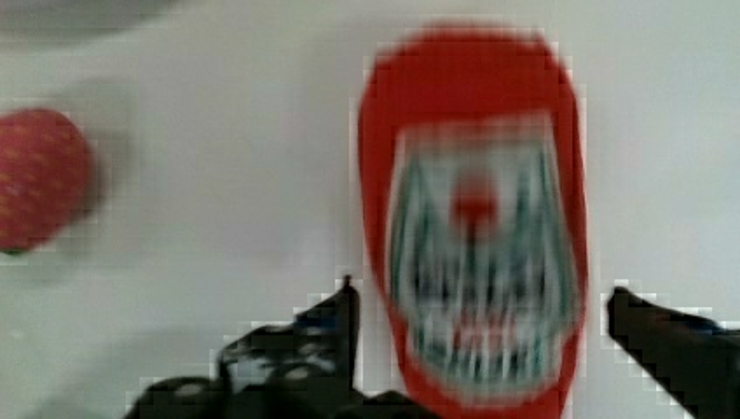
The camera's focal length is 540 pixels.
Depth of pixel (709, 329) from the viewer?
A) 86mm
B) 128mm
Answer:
B)
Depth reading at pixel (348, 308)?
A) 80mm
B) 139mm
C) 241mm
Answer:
B)
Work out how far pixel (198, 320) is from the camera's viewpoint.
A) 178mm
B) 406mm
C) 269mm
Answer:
A)
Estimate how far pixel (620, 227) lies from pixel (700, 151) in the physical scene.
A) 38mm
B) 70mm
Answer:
A)
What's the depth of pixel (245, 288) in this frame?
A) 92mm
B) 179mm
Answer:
B)
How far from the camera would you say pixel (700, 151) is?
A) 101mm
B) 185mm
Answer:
B)
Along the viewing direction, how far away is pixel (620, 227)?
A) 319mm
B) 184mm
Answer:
B)
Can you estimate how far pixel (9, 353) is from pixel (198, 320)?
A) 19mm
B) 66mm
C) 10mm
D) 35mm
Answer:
B)
